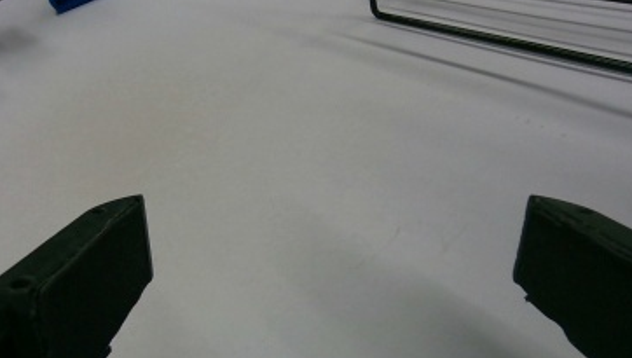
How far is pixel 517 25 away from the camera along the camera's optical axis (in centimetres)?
21.9

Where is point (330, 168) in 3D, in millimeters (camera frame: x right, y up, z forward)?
(7, 5, 180)

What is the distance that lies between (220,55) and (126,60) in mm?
88

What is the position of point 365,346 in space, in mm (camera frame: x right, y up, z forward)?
(16, -56, 127)

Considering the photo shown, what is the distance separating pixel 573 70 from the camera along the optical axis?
0.188m

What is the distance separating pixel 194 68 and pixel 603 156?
0.775ft

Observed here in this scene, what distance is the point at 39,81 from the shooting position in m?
0.305

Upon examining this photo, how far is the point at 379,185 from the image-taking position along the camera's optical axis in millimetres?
168

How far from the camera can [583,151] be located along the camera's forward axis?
0.158 m

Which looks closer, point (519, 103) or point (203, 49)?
point (519, 103)

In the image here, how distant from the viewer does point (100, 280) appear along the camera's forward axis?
6.9cm

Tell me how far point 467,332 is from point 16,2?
24.31 inches

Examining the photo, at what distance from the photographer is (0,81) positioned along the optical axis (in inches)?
12.72

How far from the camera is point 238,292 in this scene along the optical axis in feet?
0.488

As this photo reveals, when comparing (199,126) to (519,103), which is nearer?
(519,103)

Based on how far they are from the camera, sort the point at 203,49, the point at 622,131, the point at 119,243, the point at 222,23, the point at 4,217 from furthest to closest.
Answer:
the point at 222,23, the point at 203,49, the point at 4,217, the point at 622,131, the point at 119,243

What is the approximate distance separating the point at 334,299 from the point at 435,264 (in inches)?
1.54

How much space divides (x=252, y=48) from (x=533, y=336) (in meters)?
0.231

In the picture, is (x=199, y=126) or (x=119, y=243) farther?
(x=199, y=126)

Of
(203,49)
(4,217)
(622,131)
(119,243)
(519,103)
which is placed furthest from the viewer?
(203,49)

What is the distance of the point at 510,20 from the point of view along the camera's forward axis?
8.81 inches

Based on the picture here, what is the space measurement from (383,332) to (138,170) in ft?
0.512

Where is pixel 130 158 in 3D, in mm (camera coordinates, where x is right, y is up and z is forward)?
(-109, 12, 216)
